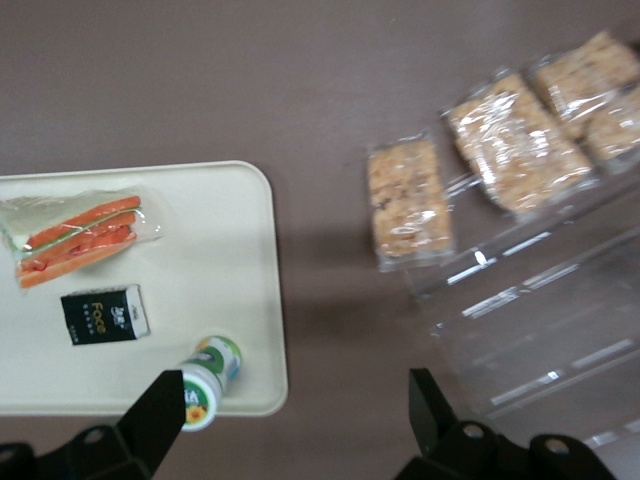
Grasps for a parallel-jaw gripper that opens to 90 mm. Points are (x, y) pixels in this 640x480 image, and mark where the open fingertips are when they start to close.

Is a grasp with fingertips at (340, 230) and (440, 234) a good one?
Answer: No

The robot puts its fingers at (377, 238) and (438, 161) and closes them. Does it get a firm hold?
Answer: No

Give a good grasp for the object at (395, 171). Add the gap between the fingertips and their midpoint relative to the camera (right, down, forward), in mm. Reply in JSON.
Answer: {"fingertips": [[359, 207], [455, 193]], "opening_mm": 85, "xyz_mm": [73, -35, 340]}

